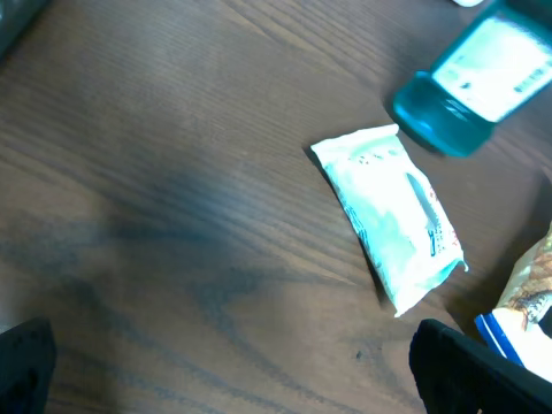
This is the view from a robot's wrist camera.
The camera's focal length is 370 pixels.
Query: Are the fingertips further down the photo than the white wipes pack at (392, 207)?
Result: yes
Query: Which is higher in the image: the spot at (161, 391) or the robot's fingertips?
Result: the robot's fingertips
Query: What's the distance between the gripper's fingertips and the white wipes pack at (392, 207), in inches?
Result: around 7.4 inches
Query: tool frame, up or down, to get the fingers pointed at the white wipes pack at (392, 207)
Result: down
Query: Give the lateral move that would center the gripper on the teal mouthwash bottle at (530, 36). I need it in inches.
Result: 7.5 inches to the right
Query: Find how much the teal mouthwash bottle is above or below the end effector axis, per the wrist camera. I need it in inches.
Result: 2.6 inches up
